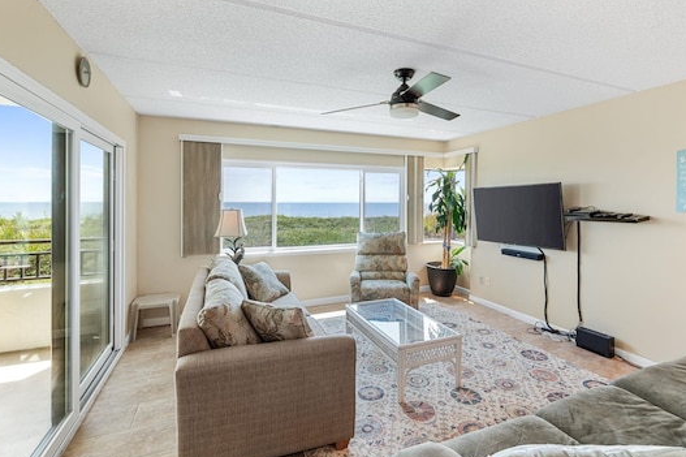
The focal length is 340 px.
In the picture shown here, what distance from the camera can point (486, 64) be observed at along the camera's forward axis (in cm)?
241

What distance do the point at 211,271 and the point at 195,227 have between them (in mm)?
1478

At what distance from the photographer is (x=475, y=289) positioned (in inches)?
194

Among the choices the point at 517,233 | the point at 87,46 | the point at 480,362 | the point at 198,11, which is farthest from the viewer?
the point at 517,233

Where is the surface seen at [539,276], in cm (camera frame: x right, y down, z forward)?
(235, 57, 393)

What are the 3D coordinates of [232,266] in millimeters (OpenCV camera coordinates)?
(-1033, 352, 3259)

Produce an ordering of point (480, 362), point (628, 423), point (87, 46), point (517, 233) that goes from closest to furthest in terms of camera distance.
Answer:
point (628, 423) < point (87, 46) < point (480, 362) < point (517, 233)

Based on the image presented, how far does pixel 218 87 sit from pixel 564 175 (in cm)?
364

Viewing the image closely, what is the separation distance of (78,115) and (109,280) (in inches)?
63.5

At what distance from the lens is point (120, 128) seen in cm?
330

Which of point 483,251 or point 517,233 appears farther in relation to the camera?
point 483,251

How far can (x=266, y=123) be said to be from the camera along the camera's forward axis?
4339 millimetres

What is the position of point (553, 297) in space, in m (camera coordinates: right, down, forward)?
(2.41, 0.78, 3.75)

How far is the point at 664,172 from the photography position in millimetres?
2724

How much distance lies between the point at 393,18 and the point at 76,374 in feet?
9.58

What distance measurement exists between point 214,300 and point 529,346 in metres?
3.07

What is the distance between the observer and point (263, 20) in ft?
6.32

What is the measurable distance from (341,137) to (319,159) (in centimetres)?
45

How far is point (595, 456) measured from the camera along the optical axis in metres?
0.97

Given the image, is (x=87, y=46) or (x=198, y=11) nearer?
(x=198, y=11)

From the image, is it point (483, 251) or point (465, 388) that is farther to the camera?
point (483, 251)

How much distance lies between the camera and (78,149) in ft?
7.46

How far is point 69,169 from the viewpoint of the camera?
2.22m
